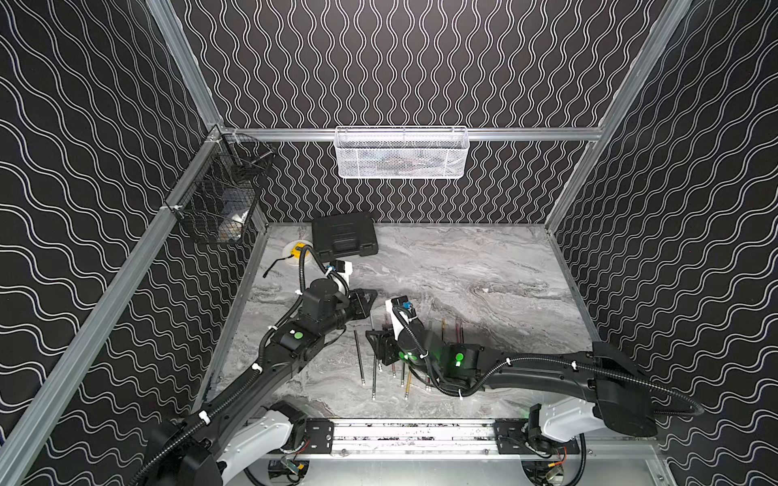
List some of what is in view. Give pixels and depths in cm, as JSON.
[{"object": "dark grey pencil", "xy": [358, 354], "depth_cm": 89.1}, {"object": "black plastic tool case", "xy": [351, 234], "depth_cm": 114.1}]
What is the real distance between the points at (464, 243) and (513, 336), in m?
0.399
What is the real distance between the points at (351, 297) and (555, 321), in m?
0.686
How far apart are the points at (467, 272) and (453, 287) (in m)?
0.089
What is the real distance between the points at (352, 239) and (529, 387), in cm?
76.2
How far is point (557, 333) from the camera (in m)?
0.941
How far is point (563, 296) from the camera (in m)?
1.024
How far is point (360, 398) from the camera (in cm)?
82.3
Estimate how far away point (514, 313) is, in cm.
98.7
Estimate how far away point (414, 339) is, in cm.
52.1
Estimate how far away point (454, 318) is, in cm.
97.2
